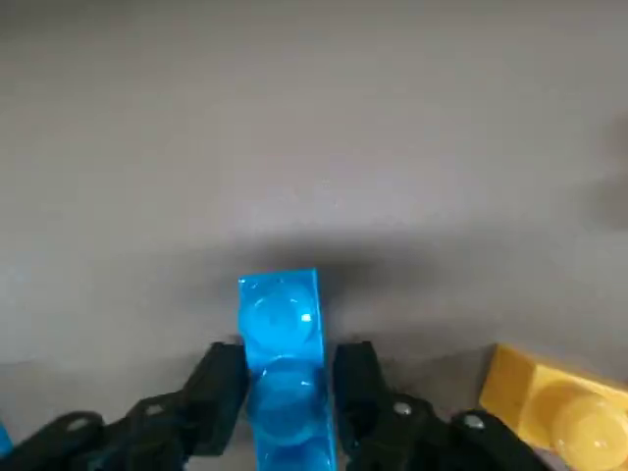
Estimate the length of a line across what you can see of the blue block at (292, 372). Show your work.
Actual size ≈ 2.7 cm
Edges: (252, 377), (324, 369)
Apparent size = √((324 - 252)² + (377 - 369)²) = 72 px
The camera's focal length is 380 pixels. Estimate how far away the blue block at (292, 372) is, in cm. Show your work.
Depth = focal length × actual size / apparent size = 380 × 2.7 / 72 = 14.2 cm
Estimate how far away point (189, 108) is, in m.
0.195
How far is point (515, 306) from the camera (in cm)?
18.5
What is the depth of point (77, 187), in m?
0.196
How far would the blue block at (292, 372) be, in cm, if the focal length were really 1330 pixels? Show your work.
Depth = focal length × actual size / apparent size = 1330 × 2.7 / 72 = 49.9 cm
